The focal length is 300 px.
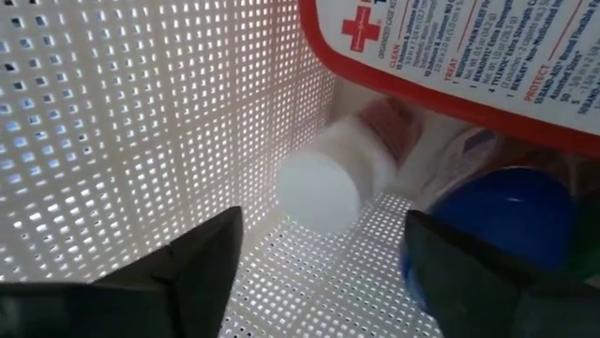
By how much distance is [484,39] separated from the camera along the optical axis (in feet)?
0.239

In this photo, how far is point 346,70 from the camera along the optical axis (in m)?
0.098

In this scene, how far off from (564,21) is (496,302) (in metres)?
0.062

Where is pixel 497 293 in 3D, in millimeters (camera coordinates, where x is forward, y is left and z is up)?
(65, -42, -26)

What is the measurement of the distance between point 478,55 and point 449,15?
0.012 metres

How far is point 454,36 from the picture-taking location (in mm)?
76

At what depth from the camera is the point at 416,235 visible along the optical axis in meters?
0.101

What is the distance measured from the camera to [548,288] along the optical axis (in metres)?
0.057

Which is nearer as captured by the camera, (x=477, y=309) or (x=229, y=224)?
(x=477, y=309)

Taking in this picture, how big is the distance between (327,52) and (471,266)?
0.075 m

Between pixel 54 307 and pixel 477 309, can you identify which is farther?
pixel 477 309

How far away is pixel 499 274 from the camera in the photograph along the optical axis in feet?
0.215

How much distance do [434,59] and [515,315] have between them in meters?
0.063

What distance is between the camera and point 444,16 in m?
0.075

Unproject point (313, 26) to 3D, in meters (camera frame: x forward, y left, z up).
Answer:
(0.098, -0.004, 0.047)

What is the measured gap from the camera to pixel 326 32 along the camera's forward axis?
0.094 meters

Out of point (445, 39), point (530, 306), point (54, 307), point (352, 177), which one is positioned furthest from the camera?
point (352, 177)

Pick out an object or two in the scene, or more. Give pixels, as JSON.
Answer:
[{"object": "blue cap", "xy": [502, 221]}, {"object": "white-capped bottle", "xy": [334, 178]}]
